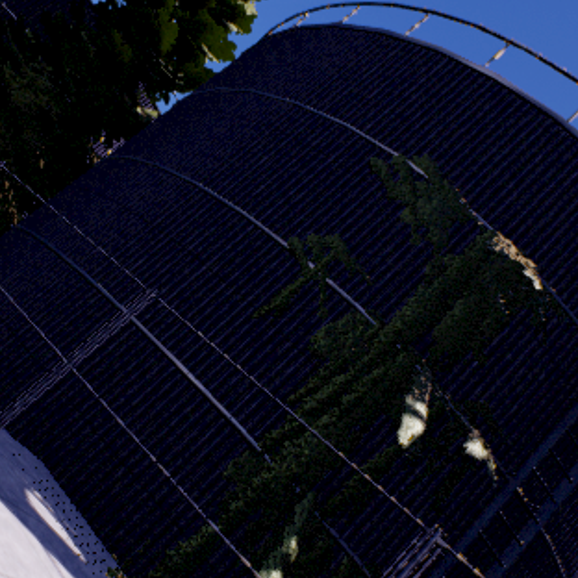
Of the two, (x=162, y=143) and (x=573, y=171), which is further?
(x=162, y=143)

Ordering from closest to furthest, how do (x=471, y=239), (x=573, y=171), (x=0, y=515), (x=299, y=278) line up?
(x=0, y=515), (x=299, y=278), (x=471, y=239), (x=573, y=171)

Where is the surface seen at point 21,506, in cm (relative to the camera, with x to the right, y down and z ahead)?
(-276, 225, 572)

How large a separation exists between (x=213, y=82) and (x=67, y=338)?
30.3 feet

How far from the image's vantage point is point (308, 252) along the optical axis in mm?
11496

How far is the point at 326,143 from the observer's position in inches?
506

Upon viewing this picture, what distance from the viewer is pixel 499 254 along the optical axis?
39.6 feet

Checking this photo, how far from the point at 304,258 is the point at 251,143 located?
11.0 ft

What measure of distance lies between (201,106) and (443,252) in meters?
7.31

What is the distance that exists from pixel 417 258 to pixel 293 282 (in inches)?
94.7

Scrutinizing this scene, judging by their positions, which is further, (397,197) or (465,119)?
(465,119)

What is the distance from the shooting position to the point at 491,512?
35.5 feet

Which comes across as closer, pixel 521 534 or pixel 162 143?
pixel 521 534

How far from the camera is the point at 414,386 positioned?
34.2ft

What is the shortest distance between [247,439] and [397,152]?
6.62 metres

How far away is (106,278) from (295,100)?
606 centimetres

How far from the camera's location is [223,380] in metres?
10.3

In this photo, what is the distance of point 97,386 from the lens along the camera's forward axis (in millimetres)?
10047

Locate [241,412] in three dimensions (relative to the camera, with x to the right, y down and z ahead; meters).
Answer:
(-0.85, 2.10, 10.12)

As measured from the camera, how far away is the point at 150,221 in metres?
12.1

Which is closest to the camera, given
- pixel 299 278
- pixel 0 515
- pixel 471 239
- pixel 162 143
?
pixel 0 515

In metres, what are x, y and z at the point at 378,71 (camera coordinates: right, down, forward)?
(1.92, -4.93, 14.04)

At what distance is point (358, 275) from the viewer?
11.4 meters
